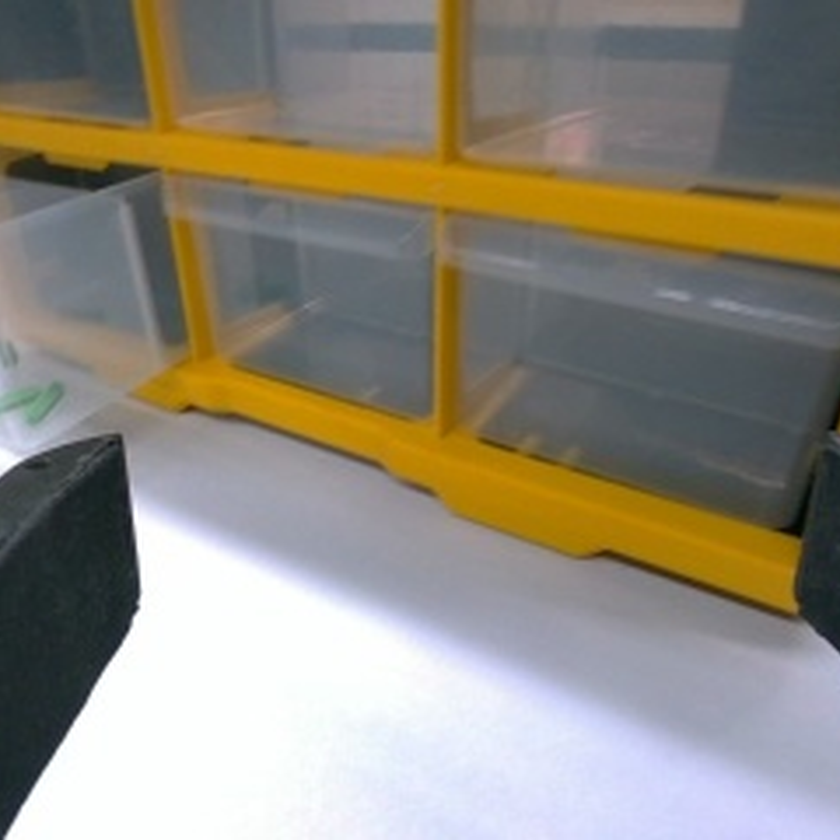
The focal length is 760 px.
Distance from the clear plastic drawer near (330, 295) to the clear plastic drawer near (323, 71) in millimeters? 76 mm
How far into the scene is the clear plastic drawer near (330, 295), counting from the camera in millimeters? 281 mm
